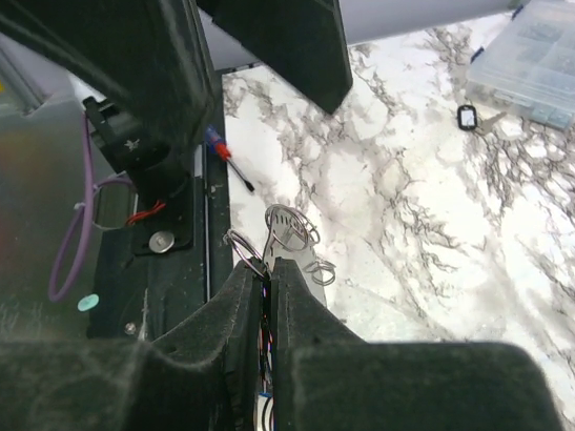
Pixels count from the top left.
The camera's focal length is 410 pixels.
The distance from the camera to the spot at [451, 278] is 389mm.
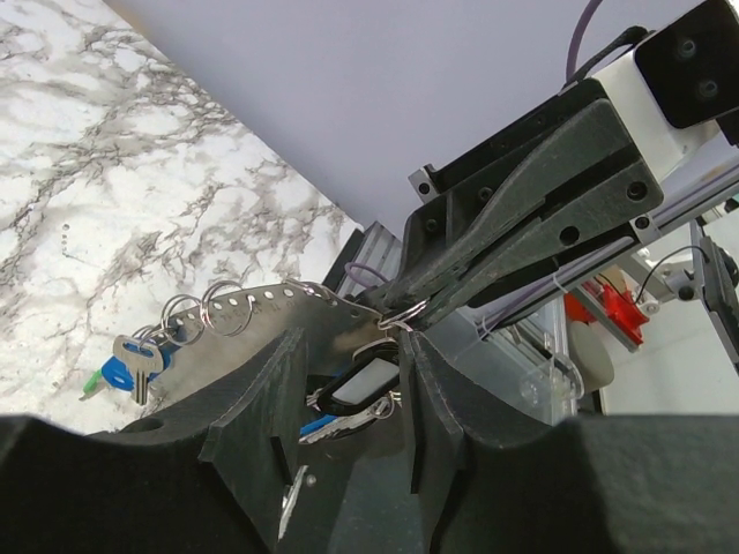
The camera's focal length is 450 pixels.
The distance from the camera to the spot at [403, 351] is 135mm.
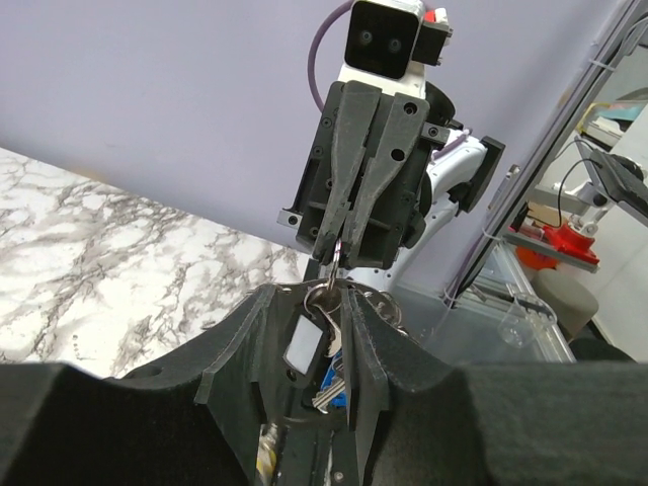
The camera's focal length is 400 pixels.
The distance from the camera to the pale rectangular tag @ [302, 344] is 182mm.
